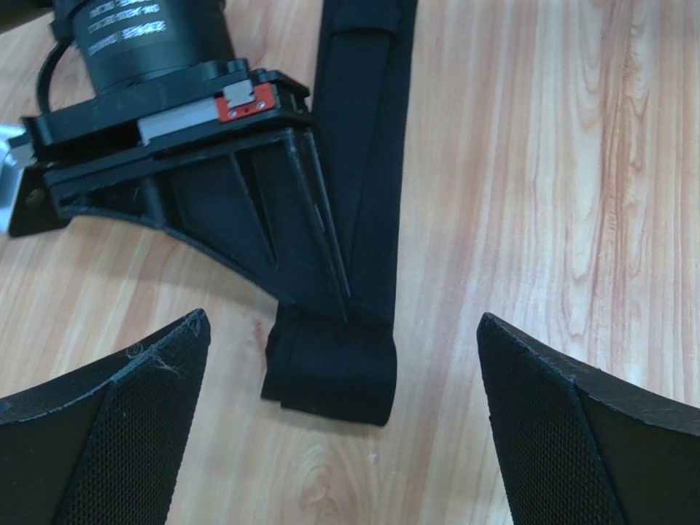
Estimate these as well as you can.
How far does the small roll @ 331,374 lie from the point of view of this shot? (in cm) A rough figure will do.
approximately 18 cm

